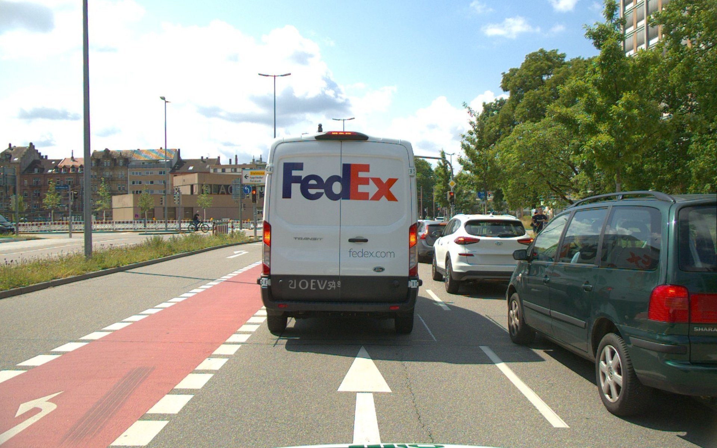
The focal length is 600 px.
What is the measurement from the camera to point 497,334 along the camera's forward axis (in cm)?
819

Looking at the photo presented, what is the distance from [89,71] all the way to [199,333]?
12.1m

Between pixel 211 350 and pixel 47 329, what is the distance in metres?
2.71

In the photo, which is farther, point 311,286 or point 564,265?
point 311,286

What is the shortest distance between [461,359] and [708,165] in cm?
1974

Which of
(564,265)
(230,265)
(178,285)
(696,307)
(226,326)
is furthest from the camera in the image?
(230,265)

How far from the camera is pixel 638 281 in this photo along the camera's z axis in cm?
459

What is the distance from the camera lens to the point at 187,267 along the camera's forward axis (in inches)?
724

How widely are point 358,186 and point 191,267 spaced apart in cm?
1242

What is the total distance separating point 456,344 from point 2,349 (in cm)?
537

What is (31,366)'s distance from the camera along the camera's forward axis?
20.2 ft

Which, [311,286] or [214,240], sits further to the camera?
[214,240]

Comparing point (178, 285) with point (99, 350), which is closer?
point (99, 350)

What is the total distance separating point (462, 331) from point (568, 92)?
5.99m

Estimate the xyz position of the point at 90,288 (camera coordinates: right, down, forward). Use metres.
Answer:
(-5.84, 1.38, 12.86)

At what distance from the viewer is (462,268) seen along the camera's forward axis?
40.6 ft

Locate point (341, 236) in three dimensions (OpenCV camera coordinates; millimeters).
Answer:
(-271, 189, 7270)

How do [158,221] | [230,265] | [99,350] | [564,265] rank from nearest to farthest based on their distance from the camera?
1. [564,265]
2. [99,350]
3. [230,265]
4. [158,221]

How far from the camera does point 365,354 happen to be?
7232 millimetres

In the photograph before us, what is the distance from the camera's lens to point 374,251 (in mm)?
7274

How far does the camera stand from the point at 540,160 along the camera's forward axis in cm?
4071

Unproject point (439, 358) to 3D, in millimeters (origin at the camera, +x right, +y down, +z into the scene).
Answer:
(844, 1480, 6776)

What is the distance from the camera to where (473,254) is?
12312 mm
